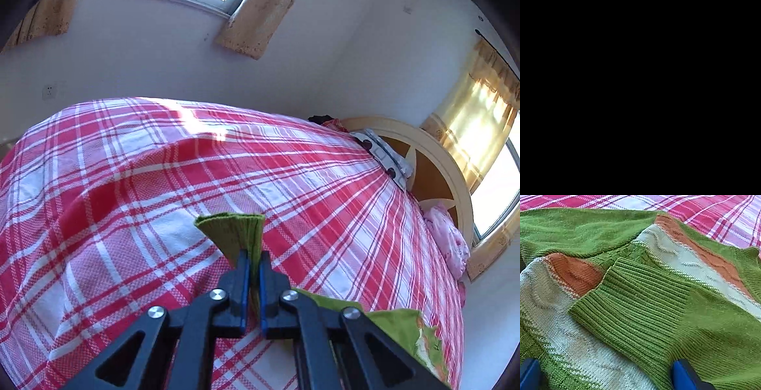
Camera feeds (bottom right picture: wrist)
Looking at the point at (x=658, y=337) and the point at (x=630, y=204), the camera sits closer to the point at (x=658, y=337).
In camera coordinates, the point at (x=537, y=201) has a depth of 26.2 cm.
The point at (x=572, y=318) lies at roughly 12.6 cm from the camera.
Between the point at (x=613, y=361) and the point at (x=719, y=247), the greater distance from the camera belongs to the point at (x=719, y=247).
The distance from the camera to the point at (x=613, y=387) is 10.2 cm.
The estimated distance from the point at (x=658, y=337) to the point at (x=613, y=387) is 4.3 cm.
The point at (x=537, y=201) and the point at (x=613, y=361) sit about 26.7 cm from each other.
